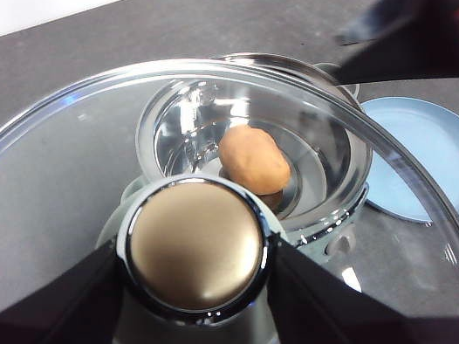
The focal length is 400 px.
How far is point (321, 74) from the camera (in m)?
0.46
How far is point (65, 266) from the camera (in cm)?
47.9
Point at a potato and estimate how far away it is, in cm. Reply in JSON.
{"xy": [255, 157], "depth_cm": 44.7}
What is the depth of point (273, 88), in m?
0.20
